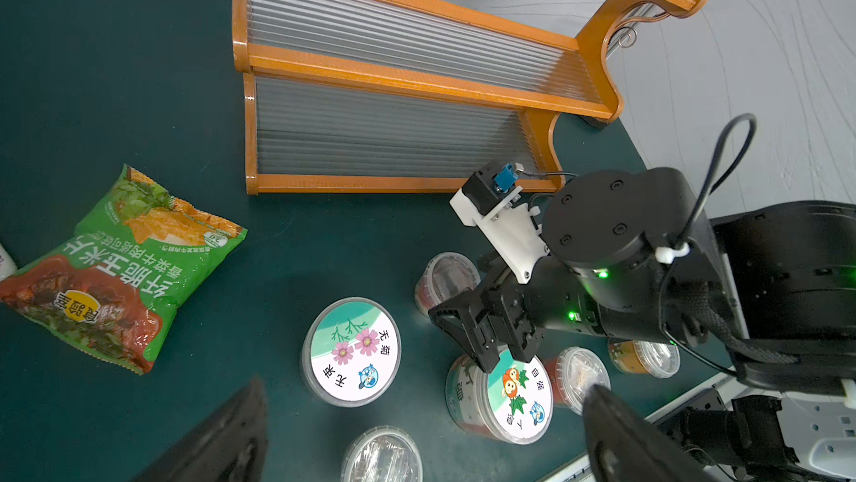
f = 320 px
The forward distance from the fingertips along the gripper's pointing direction to the snack packet near (118, 265) is 16 cm.
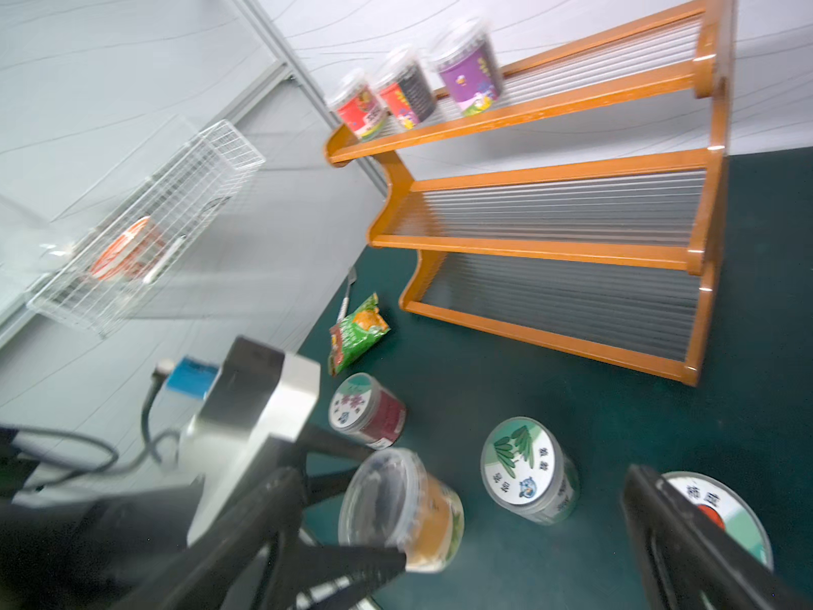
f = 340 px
The forward distance from the fingertips along the gripper's pointing direction to the orange label near (433, 521) is 8 cm.
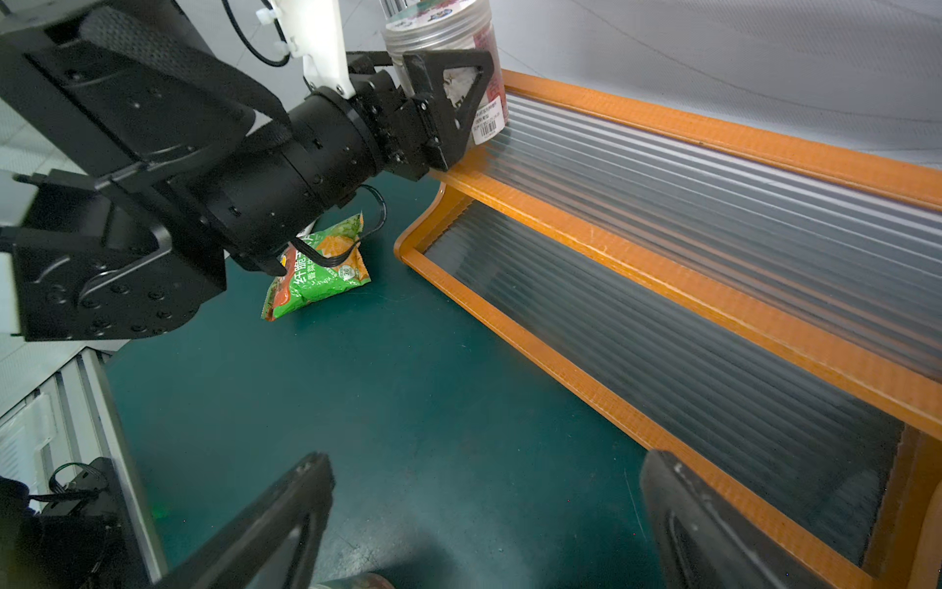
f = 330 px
The forward distance from the fingertips along the gripper's pointing direction to the jar near (447, 30) is 22 cm.
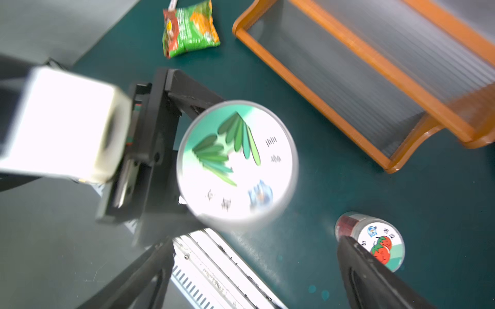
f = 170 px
The forward distance from the fingertips along the gripper's pointing direction to the tomato-lidded jar near (380, 241) is 14 cm.
